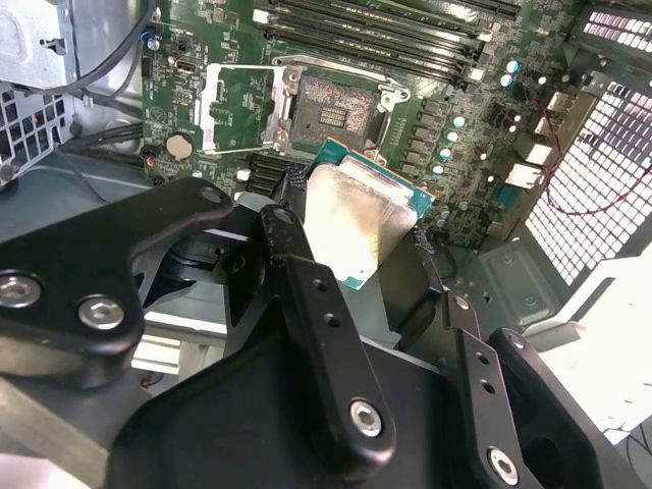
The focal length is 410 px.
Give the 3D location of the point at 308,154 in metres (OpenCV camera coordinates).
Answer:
(-0.013, -0.071, 0.323)

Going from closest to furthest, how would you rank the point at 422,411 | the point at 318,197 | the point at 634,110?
the point at 422,411, the point at 318,197, the point at 634,110

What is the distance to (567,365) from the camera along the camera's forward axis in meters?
0.247

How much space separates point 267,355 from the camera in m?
0.075

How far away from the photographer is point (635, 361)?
1.592ft

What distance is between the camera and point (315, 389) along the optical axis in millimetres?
65

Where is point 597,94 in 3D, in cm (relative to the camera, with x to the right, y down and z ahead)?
(17.9, -9.7, 26.2)

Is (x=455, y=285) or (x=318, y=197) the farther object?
(x=455, y=285)

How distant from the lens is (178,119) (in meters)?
0.311

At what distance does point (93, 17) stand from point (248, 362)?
1.034 feet

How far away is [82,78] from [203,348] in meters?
0.174

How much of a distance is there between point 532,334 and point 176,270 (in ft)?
0.756

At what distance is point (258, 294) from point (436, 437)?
0.050 m

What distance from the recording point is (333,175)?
13.2 cm

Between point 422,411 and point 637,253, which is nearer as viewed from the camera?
point 422,411

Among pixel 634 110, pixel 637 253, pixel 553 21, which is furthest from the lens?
pixel 553 21

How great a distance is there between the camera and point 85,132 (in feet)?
1.100

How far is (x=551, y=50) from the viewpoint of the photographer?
277mm

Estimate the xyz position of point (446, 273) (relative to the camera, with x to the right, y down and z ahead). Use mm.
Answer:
(101, 25, 333)

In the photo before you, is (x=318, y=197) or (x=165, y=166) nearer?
(x=318, y=197)

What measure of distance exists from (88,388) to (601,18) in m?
0.317

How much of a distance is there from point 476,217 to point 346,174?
0.842ft

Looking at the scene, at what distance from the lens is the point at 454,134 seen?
30.5cm
